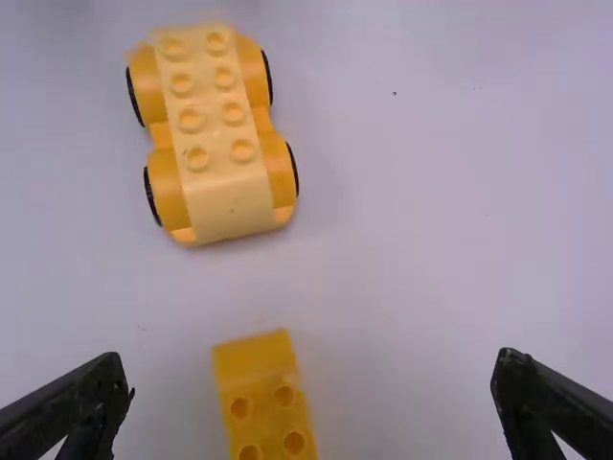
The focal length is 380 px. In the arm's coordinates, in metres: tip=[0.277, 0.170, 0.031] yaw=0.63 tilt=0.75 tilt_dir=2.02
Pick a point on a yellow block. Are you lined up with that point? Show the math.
Yellow block: pixel (263, 397)
Spot straight below the gripper: (290, 362)
Gap right in the picture ≈ -0.010 m
Gap up in the picture ≈ -0.012 m
Picture right, in the arm's axes = (cos(yaw), sin(yaw)) = (cos(0.63), sin(0.63)) = (0.808, 0.589)
Picture up, in the arm's axes = (-sin(yaw), cos(yaw)) = (-0.589, 0.808)
Move = gap right * picture right + gap up * picture up = -0.010 * (0.808, 0.589) + (-0.012) * (-0.589, 0.808) = (-0.001, -0.016) m
Target = tip + move = (0.277, 0.170) + (-0.001, -0.016) = (0.276, 0.154) m
Distance to move = sqrt((-0.001)^2 + (-0.016)^2) = 0.016 m
Lined up (within 0.02 m)? 0.016 < 0.02, so yes
